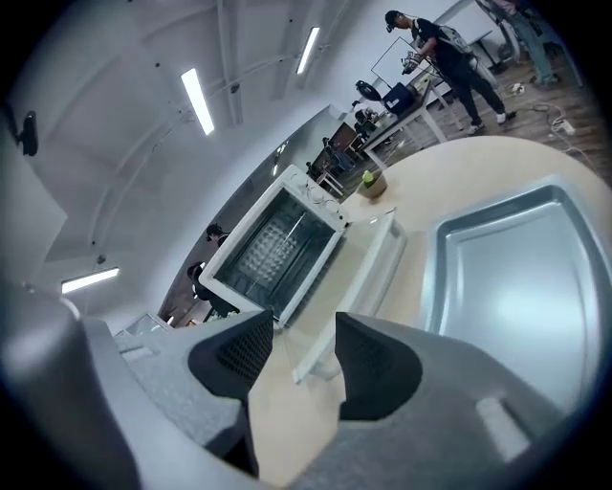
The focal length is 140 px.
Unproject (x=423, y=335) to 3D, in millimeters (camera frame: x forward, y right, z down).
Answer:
(46, 52, 41)

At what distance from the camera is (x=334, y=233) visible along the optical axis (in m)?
0.454

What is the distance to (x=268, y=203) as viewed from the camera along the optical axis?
38.8 centimetres

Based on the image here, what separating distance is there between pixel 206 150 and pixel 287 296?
13.158 feet

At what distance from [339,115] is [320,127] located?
2.596 feet

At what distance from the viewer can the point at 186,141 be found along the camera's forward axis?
2200 mm

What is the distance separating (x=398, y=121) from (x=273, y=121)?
12.220ft

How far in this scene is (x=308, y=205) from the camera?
16.62 inches

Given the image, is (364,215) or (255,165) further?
(255,165)

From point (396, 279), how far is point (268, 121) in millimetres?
4677

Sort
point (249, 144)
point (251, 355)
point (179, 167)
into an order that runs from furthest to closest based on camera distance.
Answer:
point (249, 144)
point (179, 167)
point (251, 355)

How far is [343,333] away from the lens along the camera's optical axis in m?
0.080

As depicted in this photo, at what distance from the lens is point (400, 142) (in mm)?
2497

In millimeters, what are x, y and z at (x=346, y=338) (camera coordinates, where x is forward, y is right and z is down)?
(75, 26, 57)

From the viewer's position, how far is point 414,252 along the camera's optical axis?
202 millimetres

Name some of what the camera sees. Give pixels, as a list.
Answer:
- grid-like wire rack (270,240)

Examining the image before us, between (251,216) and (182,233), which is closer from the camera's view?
(251,216)

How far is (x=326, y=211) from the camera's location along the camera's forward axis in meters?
0.434
